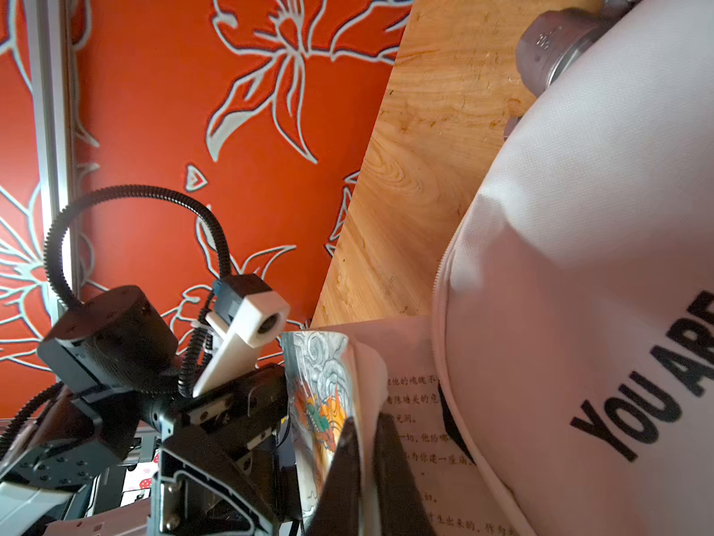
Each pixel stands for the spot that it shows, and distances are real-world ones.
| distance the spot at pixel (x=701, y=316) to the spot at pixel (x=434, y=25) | 40cm. |
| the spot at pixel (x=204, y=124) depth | 47cm. |
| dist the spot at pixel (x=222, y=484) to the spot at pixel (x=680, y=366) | 21cm. |
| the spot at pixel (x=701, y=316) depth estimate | 10cm. |
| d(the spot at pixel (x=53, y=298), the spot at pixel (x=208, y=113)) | 41cm. |
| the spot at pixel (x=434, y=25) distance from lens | 36cm. |
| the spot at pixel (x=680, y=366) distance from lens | 10cm. |
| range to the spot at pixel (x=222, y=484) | 17cm. |
